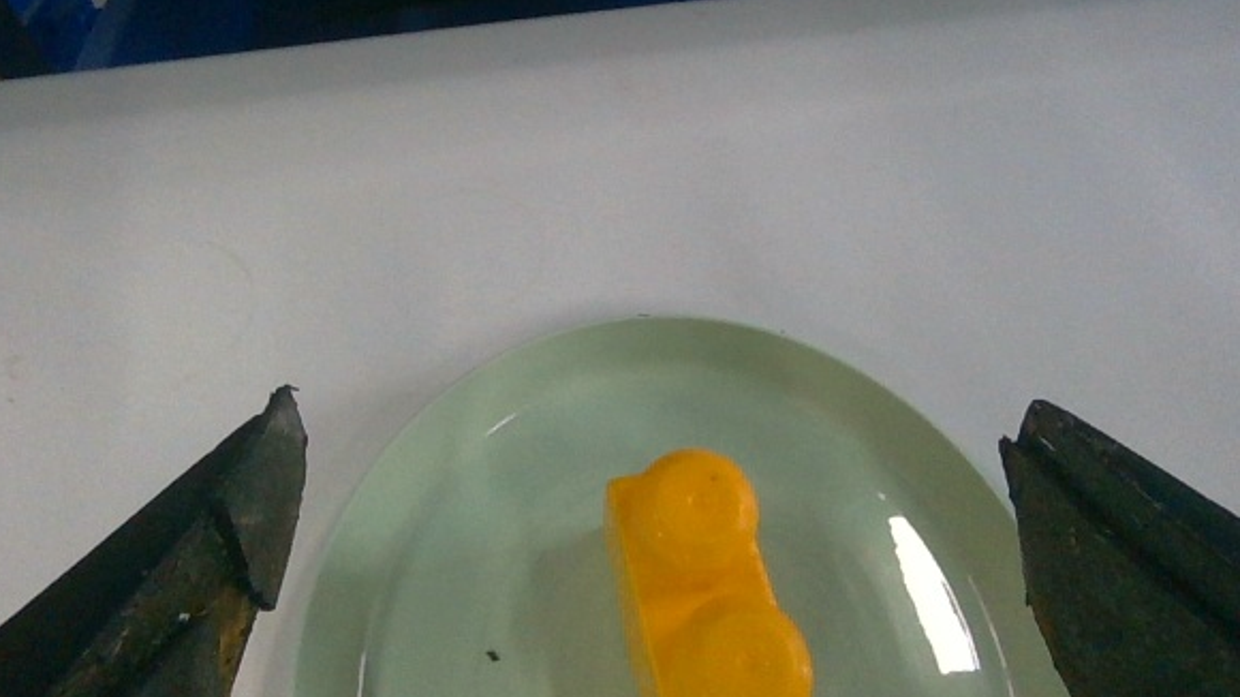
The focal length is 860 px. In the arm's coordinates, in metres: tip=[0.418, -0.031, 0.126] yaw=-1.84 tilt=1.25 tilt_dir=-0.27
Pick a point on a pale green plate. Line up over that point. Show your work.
Pale green plate: at (450, 578)
Going straight down, the gripper lands at: (623, 679)
Offset right in the image ≈ -0.042 m
Offset up in the image ≈ 0.032 m
Image right, in the arm's axes = (cos(yaw), sin(yaw)) = (cos(-1.84), sin(-1.84)) = (-0.266, -0.964)
Image up, in the arm's axes = (-sin(yaw), cos(yaw)) = (0.964, -0.266)
Move = offset right × image right + offset up × image up = -0.042 × (-0.266, -0.964) + 0.032 × (0.964, -0.266) = (0.042, 0.032) m
New position = tip + move = (0.418, -0.031) + (0.042, 0.032) = (0.460, 0.001) m
Distance to move = √(0.042² + 0.032²) = 0.053 m
Lined up before the move (within 0.02 m)? 0.053 ≥ 0.02, so no
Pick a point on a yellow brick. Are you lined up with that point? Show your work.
Yellow brick: at (710, 618)
Going straight down, the gripper lands at: (623, 679)
Offset right in the image ≈ 0.017 m
Offset up in the image ≈ 0.006 m
Image right, in the arm's axes = (cos(yaw), sin(yaw)) = (cos(-1.84), sin(-1.84)) = (-0.266, -0.964)
Image up, in the arm's axes = (-sin(yaw), cos(yaw)) = (0.964, -0.266)
Move = offset right × image right + offset up × image up = 0.017 × (-0.266, -0.964) + 0.006 × (0.964, -0.266) = (0.001, -0.018) m
New position = tip + move = (0.418, -0.031) + (0.001, -0.018) = (0.419, -0.049) m
Distance to move = √(0.001² + (-0.018)²) = 0.018 m
Lined up (within 0.02 m)? 0.018 < 0.02, so yes
